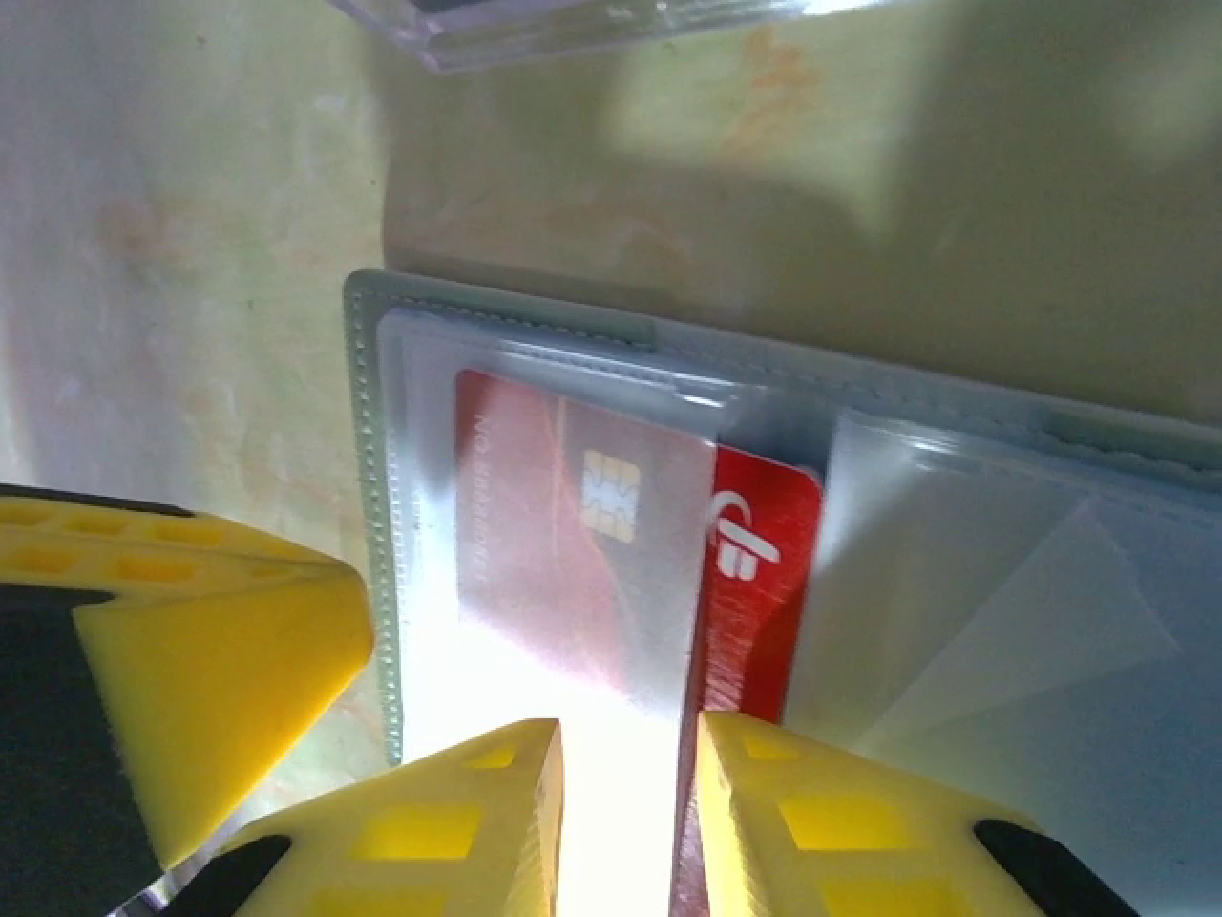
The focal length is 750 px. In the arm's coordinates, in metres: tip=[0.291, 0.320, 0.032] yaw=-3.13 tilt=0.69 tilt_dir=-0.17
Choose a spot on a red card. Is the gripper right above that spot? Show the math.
Red card: pixel (762, 575)
Where the gripper would land: (677, 709)
Gap right in the image ≈ 0.011 m
Gap up in the image ≈ 0.024 m
Image right, in the arm's axes = (cos(yaw), sin(yaw)) = (cos(-3.13), sin(-3.13)) = (-1.000, -0.012)
Image up, in the arm's axes = (-sin(yaw), cos(yaw)) = (0.012, -1.000)
Move = gap right × image right + gap up × image up = 0.011 × (-1.000, -0.012) + 0.024 × (0.012, -1.000) = (-0.011, -0.024) m
Goal = tip + move = (0.291, 0.320) + (-0.011, -0.024) = (0.280, 0.296) m
Length of the move = √((-0.011)² + (-0.024)²) = 0.026 m
Lined up (within 0.02 m)? 0.026 ≥ 0.02, so no
